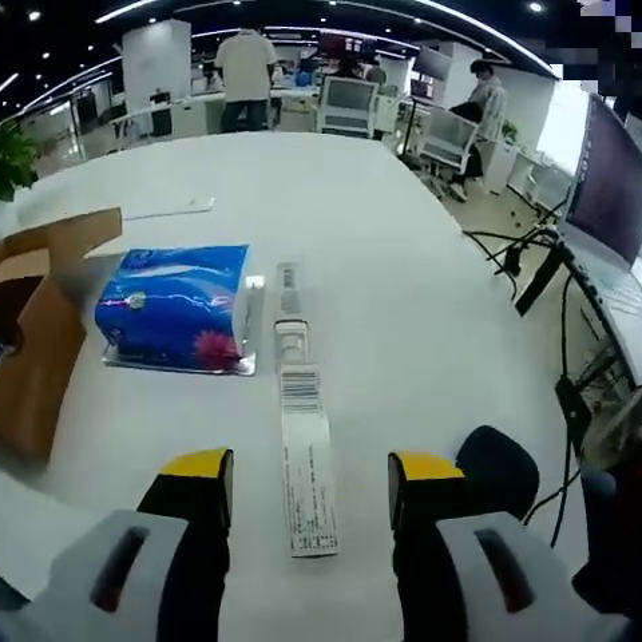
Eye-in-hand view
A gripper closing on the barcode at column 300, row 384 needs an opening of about 0.022 metres.
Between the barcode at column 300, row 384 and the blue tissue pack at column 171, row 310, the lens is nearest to the barcode.
